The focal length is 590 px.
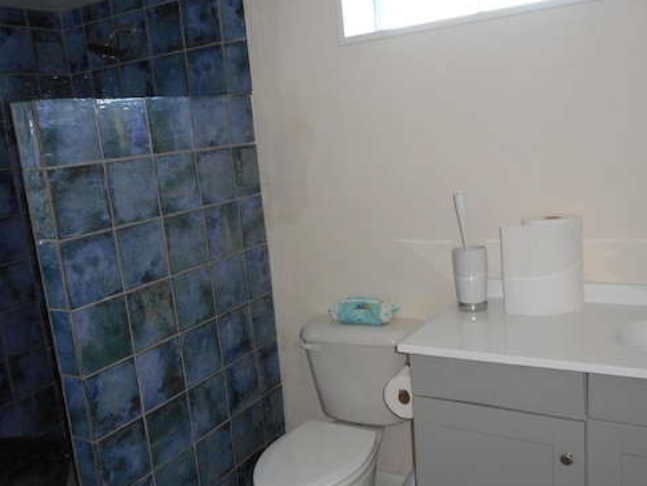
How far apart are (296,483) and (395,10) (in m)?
1.65

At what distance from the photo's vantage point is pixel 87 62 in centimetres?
266

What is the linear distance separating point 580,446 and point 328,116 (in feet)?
4.37

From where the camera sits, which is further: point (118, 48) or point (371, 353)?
point (118, 48)

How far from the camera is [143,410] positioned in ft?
6.03

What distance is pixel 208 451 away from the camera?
211 centimetres

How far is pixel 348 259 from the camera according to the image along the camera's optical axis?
224 centimetres

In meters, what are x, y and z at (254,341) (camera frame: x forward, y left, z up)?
(2.33, 0.27, -0.39)

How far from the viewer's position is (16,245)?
2508 millimetres

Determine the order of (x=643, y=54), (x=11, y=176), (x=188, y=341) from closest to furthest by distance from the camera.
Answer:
(x=643, y=54), (x=188, y=341), (x=11, y=176)

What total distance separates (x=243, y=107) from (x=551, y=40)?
110 centimetres

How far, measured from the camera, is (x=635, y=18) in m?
1.67

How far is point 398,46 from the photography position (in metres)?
1.99

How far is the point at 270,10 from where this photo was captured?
2.18 m

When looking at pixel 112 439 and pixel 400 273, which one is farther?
pixel 400 273

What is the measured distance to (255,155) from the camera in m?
2.32

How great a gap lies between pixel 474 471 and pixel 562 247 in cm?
69

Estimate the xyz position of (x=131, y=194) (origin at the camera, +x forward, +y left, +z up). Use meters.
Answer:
(1.78, 0.58, 0.15)

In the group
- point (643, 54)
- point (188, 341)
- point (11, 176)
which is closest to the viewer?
point (643, 54)

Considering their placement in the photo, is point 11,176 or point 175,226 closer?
point 175,226

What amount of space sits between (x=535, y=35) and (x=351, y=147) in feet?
2.28

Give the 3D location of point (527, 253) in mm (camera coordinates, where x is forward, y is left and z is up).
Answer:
(1770, -604, -30)

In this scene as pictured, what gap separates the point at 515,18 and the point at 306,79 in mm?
744
